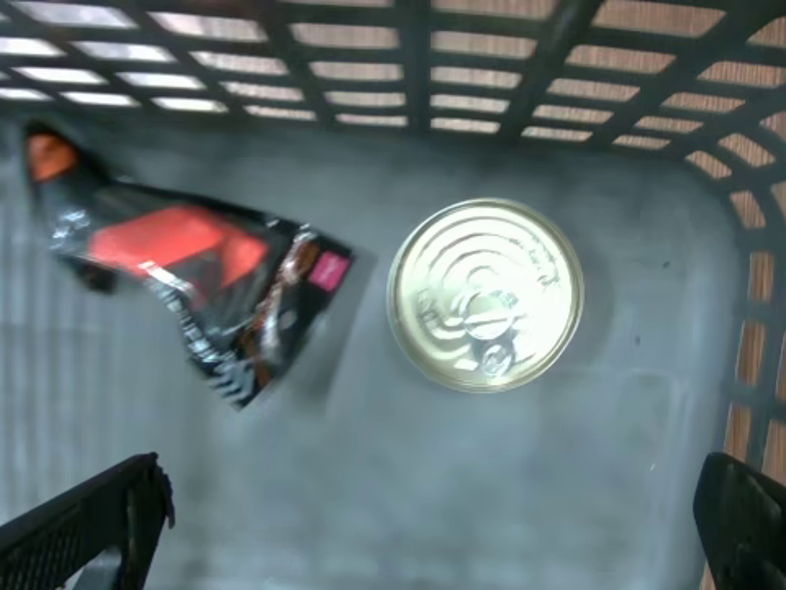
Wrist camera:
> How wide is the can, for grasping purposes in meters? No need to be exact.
Best guess: 0.08 m.
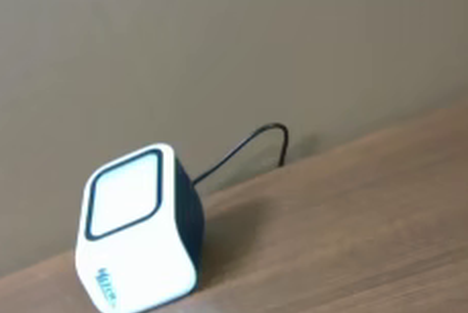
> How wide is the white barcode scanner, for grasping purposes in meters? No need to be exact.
Best guess: 0.11 m.
